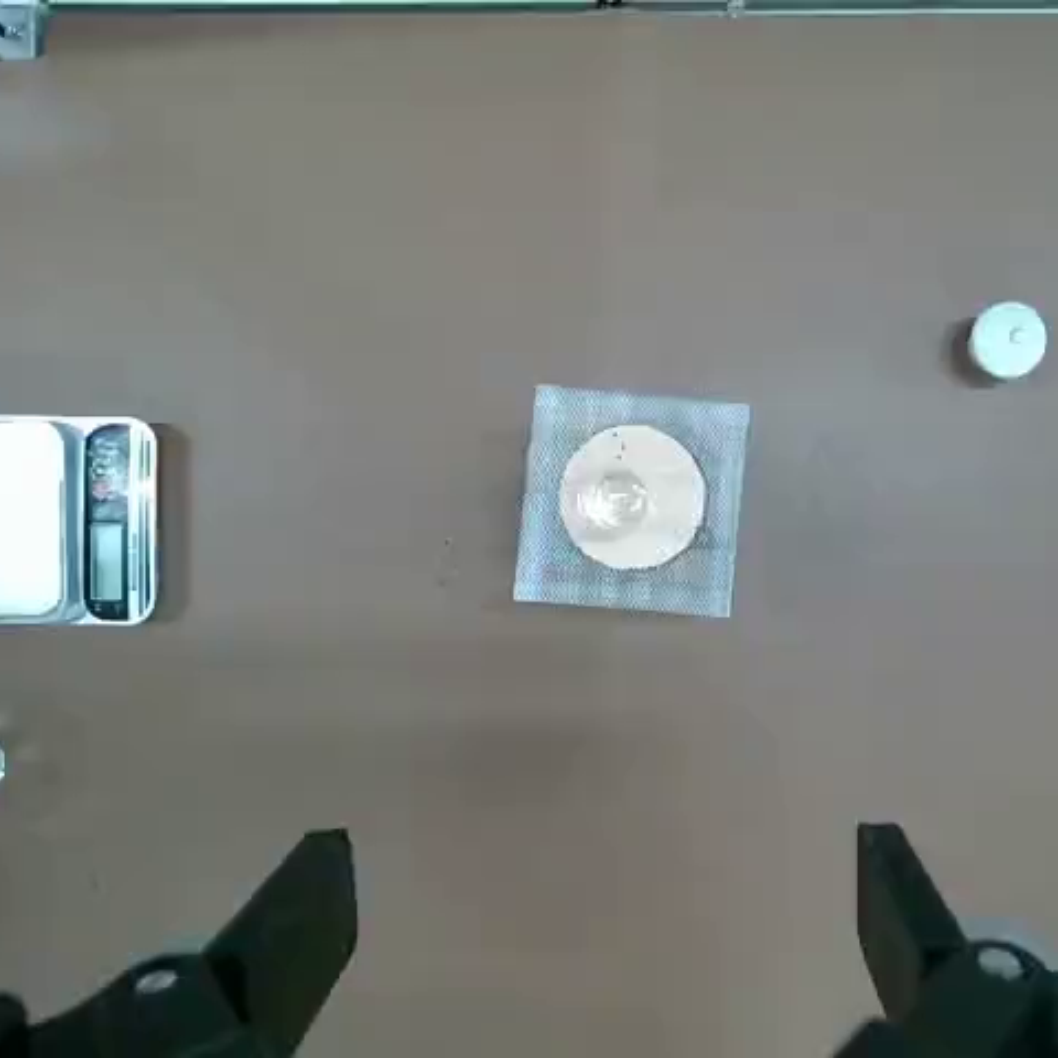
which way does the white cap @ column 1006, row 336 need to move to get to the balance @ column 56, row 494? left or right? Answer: left
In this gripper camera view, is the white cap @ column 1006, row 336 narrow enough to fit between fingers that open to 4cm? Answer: nope
